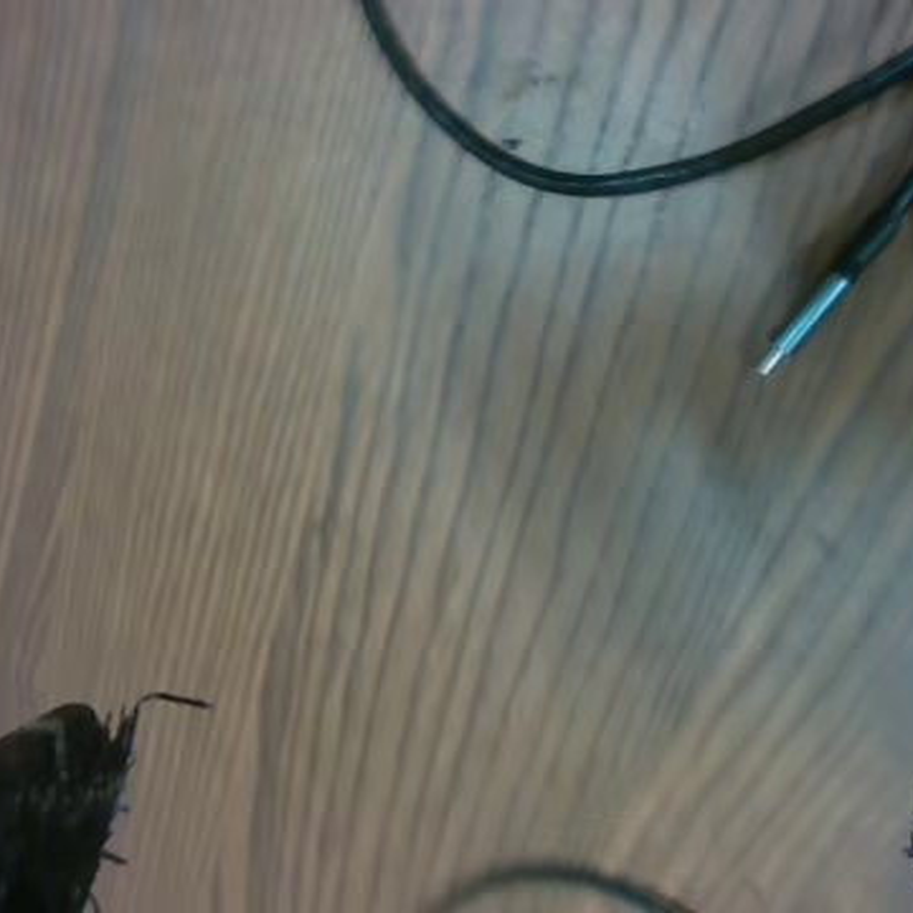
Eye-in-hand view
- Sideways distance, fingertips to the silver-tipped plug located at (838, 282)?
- 6.9 centimeters right
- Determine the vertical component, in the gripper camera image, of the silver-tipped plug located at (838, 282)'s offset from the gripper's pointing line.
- 2.8 centimeters up
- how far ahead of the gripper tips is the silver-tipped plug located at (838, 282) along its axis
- 11.8 centimeters
